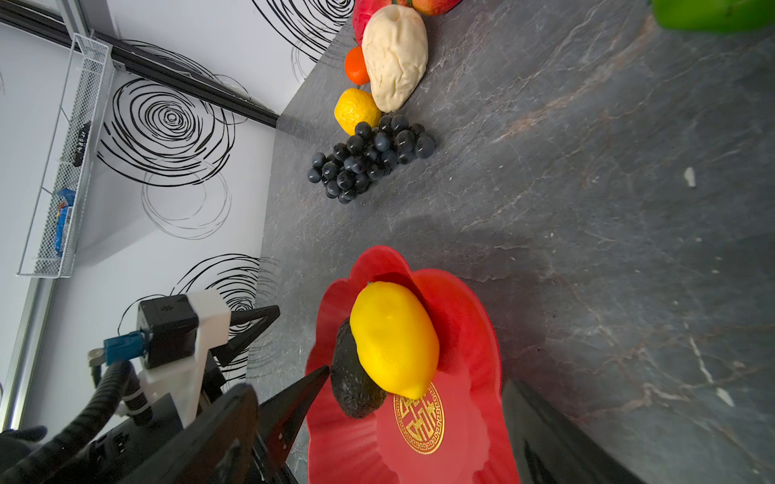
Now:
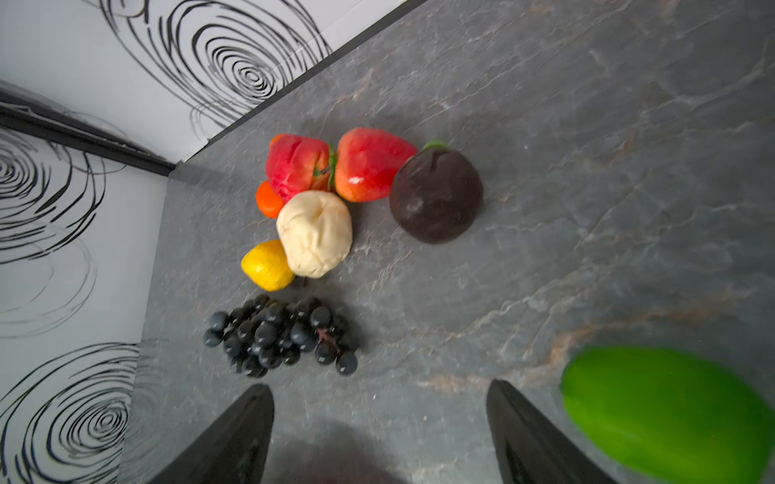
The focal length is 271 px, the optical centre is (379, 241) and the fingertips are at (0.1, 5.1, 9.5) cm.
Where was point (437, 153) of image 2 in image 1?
out of view
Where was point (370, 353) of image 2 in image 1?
[446, 145]
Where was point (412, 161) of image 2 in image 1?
out of view
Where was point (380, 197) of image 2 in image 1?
[454, 5]
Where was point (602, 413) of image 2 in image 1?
out of view
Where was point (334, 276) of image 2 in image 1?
[412, 104]
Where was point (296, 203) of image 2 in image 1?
[377, 13]
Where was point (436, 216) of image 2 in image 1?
out of view
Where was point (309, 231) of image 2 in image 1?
[389, 28]
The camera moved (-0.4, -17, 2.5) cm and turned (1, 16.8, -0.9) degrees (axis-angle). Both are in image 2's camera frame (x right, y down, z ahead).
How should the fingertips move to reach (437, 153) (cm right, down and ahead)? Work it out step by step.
Same point in image 1: out of view, so can't triangulate
Depth ≈ 17.1 cm
Right of the camera ≈ 3.7 cm
Down from the camera ≈ -5.2 cm
Offset = (right, down, depth) - fingertips = (3.7, -5.2, 17.1) - (0.1, 5.1, 9.5) = (3.6, -10.3, 7.6) cm
Between the fingers? no
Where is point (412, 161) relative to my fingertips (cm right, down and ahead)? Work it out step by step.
Same point in image 1: out of view, so can't triangulate
Depth ≈ 17.8 cm
Right of the camera ≈ 2.2 cm
Down from the camera ≈ -4.9 cm
Offset = (right, down, depth) - fingertips = (2.2, -4.9, 17.8) - (0.1, 5.1, 9.5) = (2.1, -10.0, 8.3) cm
Between the fingers? no
